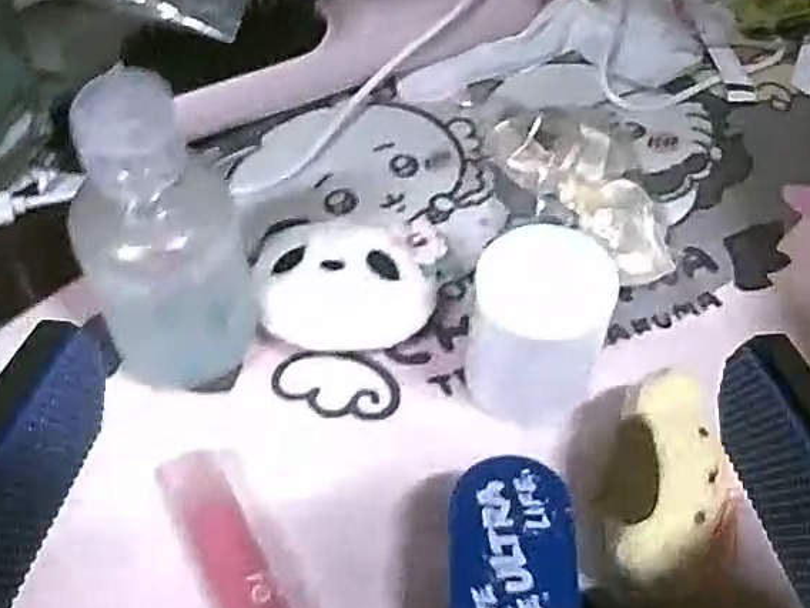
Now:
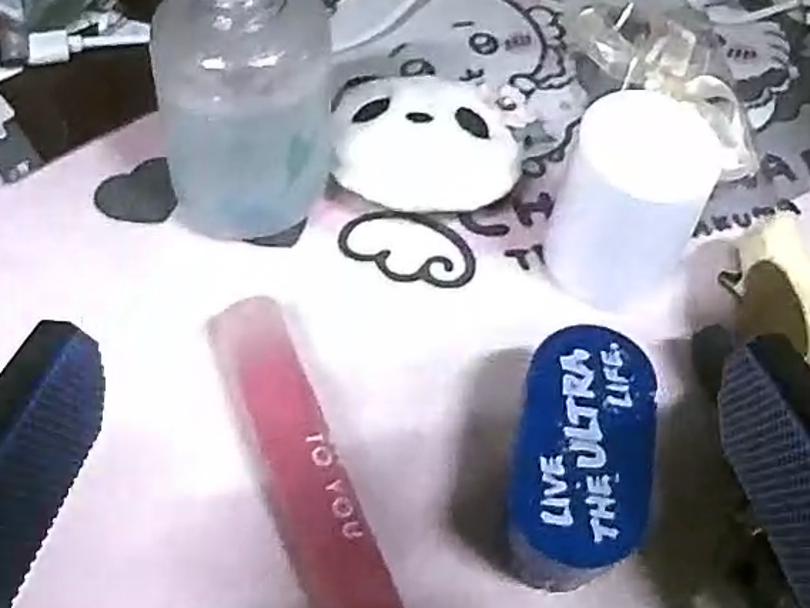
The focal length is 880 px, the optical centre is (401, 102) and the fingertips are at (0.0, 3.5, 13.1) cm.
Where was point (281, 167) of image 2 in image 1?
[206, 327]
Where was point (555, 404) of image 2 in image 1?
[478, 537]
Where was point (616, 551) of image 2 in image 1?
out of view
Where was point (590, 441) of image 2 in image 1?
[515, 566]
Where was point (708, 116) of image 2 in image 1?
[620, 222]
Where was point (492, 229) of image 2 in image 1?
[415, 357]
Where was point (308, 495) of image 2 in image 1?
out of view
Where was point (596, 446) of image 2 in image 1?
[522, 570]
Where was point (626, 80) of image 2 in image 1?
[541, 191]
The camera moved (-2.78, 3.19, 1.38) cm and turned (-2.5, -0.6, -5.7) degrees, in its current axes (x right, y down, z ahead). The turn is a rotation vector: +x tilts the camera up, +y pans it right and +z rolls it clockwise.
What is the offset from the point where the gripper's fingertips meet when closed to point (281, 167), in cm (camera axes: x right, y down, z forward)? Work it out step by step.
Same point in image 1: (206, 327)
Lens distortion: too large to triangulate
Depth: about 23.4 cm
Right of the camera = (x - centre x) * depth / focal length = (281 - 401) * 23.4 / 880 = -3.2 cm
Down from the camera = (y - centre y) * depth / focal length = (167 - 102) * 23.4 / 880 = 1.7 cm
Offset = (right, down, depth) - fingertips = (-3.2, 1.7, 23.4) - (0.0, 3.5, 13.1) = (-3.2, -1.8, 10.3) cm
Is that point where the fingertips would close? no
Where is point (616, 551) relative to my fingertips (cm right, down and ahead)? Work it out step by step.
Same point in image 1: out of view, so can't triangulate
Depth: about 16.8 cm
Right of the camera: about 4.6 cm
Down from the camera: about 9.7 cm
Offset = (right, down, depth) - fingertips = (4.6, 9.7, 16.8) - (0.0, 3.5, 13.1) = (4.6, 6.2, 3.7) cm
Is that point where the fingertips would close? no
